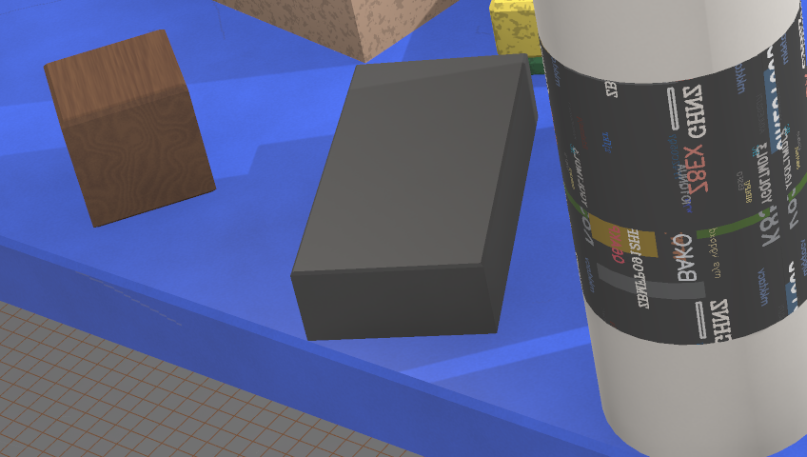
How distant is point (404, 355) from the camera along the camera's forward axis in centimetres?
61.0

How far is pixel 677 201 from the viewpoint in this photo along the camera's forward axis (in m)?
0.51

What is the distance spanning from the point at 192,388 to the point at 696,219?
1.54 metres

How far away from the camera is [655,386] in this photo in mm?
543

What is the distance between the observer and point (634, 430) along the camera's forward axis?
55.9cm

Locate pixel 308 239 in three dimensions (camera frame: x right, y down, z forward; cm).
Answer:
(-2.6, 0.3, 61.9)

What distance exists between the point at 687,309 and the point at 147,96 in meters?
0.21

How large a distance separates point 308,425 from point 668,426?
1.41 m

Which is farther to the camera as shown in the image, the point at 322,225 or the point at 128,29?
the point at 128,29

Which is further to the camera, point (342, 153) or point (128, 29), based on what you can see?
point (128, 29)

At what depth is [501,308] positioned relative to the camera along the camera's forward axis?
619mm

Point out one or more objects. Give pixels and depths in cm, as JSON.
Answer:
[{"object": "box", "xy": [419, 201], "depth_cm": 62.4}]

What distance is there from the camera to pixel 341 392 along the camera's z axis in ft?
2.05

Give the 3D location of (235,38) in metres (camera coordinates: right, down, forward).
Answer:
(-0.058, -0.065, 0.764)

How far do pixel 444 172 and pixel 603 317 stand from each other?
4.13 inches

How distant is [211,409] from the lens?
198.8 cm

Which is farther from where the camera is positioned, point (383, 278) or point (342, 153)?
point (342, 153)

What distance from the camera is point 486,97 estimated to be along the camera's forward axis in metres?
0.66
